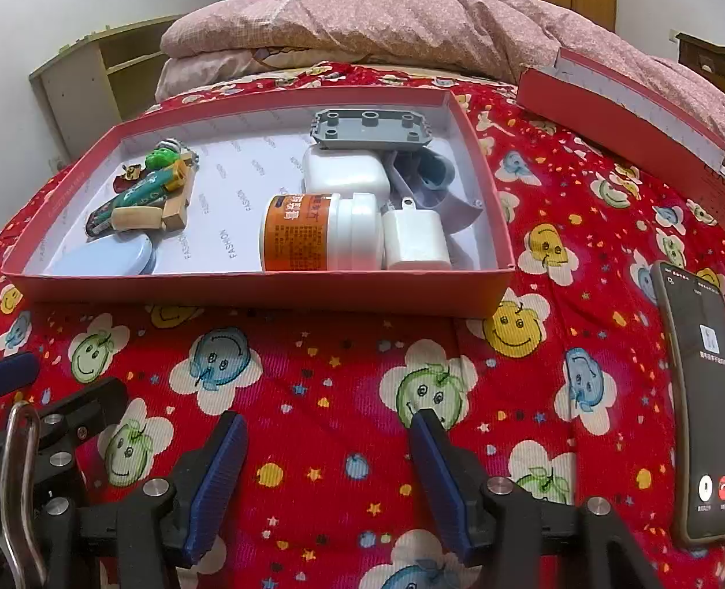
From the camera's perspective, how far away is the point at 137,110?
1.188 metres

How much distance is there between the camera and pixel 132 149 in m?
0.250

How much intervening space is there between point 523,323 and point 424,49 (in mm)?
632

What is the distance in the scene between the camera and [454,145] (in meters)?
0.220

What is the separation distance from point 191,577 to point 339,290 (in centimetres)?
12.1

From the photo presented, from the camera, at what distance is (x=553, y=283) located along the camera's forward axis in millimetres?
156

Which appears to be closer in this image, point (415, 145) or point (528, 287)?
point (528, 287)

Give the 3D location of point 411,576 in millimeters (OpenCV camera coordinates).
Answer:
(18, 91, 88)

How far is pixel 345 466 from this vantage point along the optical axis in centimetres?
11.2

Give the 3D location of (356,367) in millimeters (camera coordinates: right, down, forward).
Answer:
(-2, 28, 135)

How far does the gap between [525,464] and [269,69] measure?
2.550 ft

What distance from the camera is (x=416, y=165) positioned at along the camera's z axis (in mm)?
189

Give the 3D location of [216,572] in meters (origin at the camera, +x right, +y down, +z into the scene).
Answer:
(-0.048, 0.094, 0.086)

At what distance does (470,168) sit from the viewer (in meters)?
0.187

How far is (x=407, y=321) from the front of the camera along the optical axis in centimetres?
14.7

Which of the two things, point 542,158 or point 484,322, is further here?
point 542,158

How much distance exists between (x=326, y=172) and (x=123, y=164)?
209mm

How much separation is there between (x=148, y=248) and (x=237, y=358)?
0.279ft

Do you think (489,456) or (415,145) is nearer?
(489,456)

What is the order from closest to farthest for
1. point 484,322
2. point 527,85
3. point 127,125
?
point 484,322 < point 127,125 < point 527,85

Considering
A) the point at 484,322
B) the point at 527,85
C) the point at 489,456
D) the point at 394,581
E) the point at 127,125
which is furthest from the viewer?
the point at 527,85

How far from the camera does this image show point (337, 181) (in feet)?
0.554

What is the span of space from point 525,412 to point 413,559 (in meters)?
0.067
